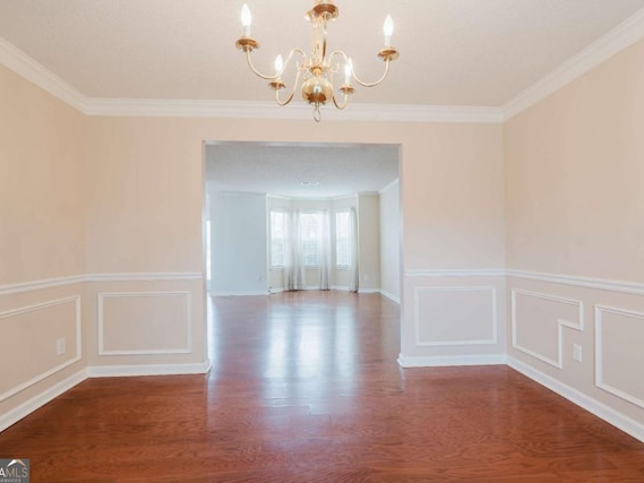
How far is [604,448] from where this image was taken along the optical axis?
2.11 metres

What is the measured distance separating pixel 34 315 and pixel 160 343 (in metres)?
1.03

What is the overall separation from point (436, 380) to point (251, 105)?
3.08 meters

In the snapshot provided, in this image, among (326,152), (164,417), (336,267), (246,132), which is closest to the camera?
(164,417)

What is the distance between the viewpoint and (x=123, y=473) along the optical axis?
74.9 inches

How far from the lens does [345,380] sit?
3.14 metres

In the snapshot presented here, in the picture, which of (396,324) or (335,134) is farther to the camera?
(396,324)

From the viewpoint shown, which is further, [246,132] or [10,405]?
[246,132]

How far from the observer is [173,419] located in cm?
247

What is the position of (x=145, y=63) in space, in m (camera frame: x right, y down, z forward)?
(-1.32, -1.33, 2.60)

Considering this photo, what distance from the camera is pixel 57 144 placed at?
2.90 m

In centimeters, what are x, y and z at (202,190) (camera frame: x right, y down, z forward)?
(-116, -49, 337)

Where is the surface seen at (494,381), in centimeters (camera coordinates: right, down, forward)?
(153, 125, 312)

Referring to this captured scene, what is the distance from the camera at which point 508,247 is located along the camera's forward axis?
3535 millimetres

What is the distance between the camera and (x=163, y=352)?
10.9ft

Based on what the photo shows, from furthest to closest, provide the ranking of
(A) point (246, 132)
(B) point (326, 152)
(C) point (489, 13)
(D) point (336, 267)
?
(D) point (336, 267) > (B) point (326, 152) > (A) point (246, 132) > (C) point (489, 13)

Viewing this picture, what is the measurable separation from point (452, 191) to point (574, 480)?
246 centimetres

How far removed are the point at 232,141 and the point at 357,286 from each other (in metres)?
6.25

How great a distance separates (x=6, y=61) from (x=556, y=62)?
397cm

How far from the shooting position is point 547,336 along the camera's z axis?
3.00 meters

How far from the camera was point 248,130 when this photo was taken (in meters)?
3.40

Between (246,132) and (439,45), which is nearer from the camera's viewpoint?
(439,45)

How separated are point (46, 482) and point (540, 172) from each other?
4027 mm
